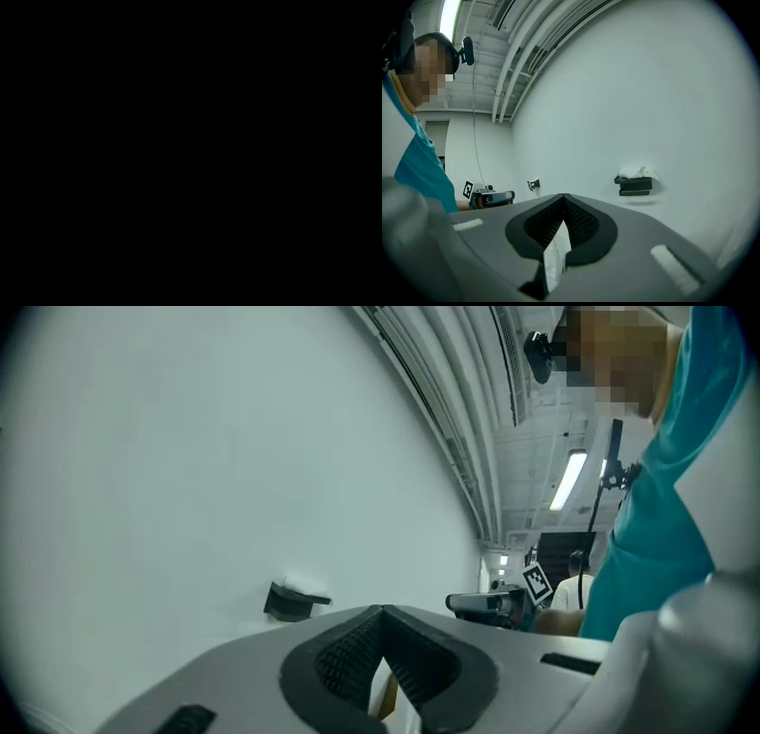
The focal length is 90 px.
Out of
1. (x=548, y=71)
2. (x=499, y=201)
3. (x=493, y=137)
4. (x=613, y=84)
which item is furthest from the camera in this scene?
(x=493, y=137)

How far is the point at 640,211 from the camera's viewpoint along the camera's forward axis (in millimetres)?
386

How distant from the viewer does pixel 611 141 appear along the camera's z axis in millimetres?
511

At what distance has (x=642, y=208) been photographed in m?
0.38

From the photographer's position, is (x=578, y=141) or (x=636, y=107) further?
(x=578, y=141)

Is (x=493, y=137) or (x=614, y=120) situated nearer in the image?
(x=614, y=120)

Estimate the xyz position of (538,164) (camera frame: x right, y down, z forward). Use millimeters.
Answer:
(-404, 167, 1119)

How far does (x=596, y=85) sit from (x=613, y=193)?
2.352ft

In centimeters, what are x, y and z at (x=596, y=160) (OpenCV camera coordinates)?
(16.4, 5.7, 58.4)

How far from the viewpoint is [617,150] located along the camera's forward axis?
1.609 ft

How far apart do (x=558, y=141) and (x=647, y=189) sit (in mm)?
743

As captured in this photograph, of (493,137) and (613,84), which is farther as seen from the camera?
(493,137)

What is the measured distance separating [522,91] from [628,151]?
90.80 inches

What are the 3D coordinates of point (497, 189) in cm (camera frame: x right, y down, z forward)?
(-158.7, 85.1, 158.9)

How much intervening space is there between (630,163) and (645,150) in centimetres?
10.5

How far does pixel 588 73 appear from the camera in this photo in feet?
1.86

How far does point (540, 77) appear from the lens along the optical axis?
107.2 cm

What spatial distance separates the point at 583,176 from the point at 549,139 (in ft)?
1.68

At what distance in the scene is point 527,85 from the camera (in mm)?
1171

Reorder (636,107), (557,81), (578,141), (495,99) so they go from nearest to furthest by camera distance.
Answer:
1. (636,107)
2. (578,141)
3. (557,81)
4. (495,99)

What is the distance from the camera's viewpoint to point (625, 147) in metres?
0.46

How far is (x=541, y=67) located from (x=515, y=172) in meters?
2.12

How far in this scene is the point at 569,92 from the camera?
71.0 centimetres
